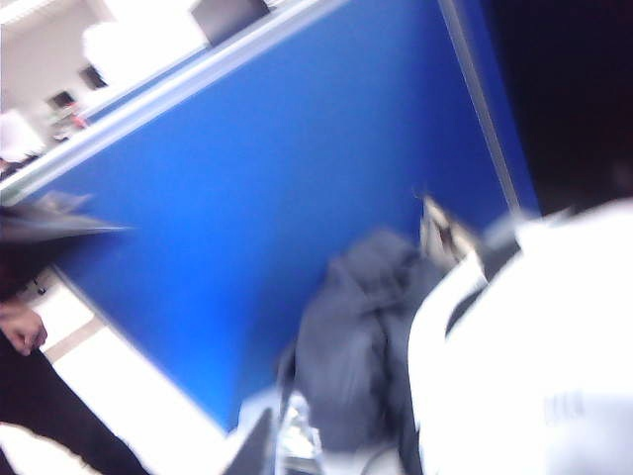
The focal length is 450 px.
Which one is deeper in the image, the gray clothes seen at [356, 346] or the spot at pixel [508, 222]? The spot at pixel [508, 222]
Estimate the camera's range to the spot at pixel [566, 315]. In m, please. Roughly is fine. 0.28 m
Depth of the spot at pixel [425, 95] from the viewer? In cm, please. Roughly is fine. 62 cm
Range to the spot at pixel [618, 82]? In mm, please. 310 mm
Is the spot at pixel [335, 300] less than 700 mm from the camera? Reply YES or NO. YES
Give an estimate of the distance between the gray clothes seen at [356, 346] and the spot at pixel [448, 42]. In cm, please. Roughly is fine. 42 cm
